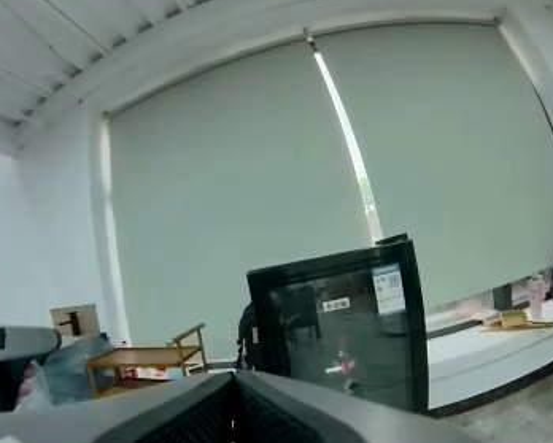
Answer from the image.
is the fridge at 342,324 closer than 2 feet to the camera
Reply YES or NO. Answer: YES
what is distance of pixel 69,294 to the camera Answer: Depth: 4.0 feet.
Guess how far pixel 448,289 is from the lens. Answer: Approximately 3.8 feet.
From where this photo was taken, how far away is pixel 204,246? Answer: About 4.5 feet.
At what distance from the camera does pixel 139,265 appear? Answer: Estimated at 4.5 feet.
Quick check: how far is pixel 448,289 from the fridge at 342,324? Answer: Around 3.5 feet.
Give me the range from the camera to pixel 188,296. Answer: Roughly 4.3 feet.
